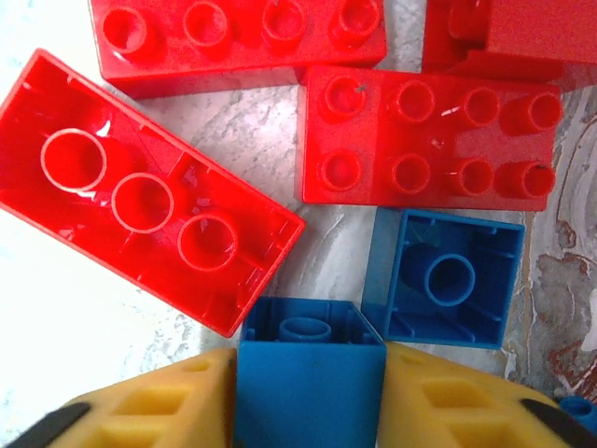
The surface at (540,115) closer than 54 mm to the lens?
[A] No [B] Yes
[A]

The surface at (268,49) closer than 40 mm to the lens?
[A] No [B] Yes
[A]

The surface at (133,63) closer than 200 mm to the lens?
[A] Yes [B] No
[A]

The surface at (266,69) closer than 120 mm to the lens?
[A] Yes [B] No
[A]

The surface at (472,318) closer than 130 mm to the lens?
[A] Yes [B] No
[A]

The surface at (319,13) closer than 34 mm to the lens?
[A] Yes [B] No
[B]

